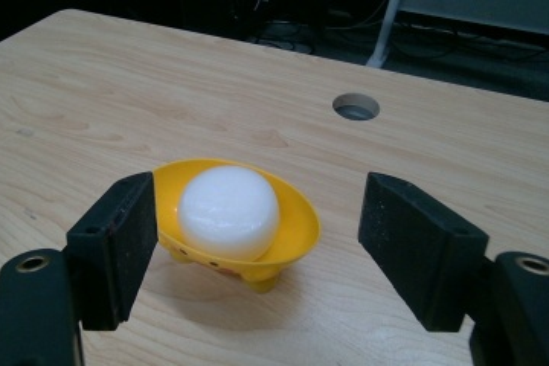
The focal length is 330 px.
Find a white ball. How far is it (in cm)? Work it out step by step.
Position in the image: (227, 208)
Endpoints: (182, 198), (276, 224)
Size in pixels = √((276 - 182)² + (224 - 198)²) = 98 px
True size ≈ 6.2 cm
Distance = focal length × true size / size in pixels = 330 × 6.2 / 98 = 20.9 cm
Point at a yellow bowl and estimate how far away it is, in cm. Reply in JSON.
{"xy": [299, 227], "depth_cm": 21.8}
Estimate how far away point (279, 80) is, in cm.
40.8
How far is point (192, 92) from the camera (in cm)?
40.2
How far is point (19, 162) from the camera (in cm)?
34.1
